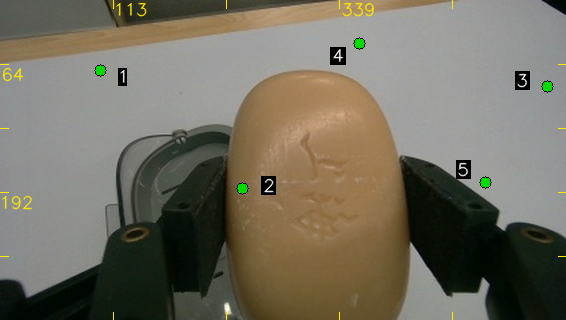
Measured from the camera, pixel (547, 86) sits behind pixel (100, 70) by 5.2 cm.
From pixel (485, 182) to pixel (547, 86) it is 19.5 cm.
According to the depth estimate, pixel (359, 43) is 35.9 cm from the camera.
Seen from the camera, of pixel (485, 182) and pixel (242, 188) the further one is pixel (485, 182).
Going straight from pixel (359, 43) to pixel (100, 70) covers 29.3 cm.
